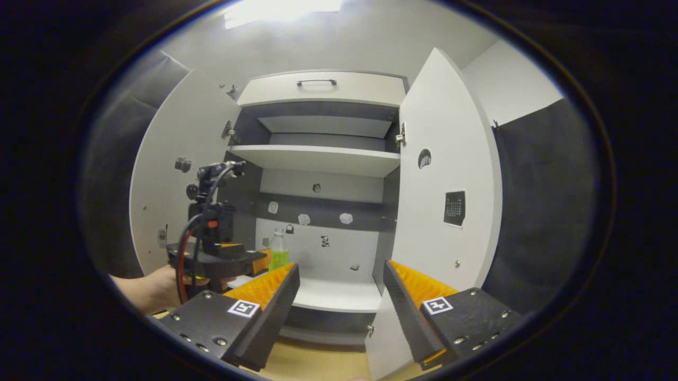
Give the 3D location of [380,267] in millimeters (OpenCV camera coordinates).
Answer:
(135, 277, 509)

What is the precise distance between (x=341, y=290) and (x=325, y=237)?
0.243m

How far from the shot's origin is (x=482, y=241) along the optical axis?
0.105 m

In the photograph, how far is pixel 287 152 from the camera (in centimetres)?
42.4

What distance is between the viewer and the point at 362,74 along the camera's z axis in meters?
0.407

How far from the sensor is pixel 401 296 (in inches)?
3.55

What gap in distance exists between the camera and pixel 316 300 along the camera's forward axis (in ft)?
1.324

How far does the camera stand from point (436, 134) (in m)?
0.205

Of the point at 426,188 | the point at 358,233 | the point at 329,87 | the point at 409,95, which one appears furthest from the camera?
the point at 358,233

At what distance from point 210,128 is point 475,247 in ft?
1.752

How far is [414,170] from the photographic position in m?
0.291

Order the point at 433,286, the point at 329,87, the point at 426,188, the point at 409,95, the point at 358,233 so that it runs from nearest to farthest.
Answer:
the point at 433,286 < the point at 426,188 < the point at 409,95 < the point at 329,87 < the point at 358,233

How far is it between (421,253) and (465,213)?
0.376 feet

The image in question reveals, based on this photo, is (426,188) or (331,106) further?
(331,106)

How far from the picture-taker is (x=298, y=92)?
0.397 meters

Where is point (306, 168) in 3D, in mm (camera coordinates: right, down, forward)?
(-122, -110, 609)

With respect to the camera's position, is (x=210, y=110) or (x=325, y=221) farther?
(x=325, y=221)

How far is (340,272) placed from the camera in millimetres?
626

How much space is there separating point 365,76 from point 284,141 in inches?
17.74

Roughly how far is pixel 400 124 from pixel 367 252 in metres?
0.531

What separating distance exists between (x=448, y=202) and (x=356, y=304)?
16.76 inches

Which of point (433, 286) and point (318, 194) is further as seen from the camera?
point (318, 194)

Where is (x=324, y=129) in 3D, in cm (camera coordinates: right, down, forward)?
(-6.0, -29.1, 62.8)
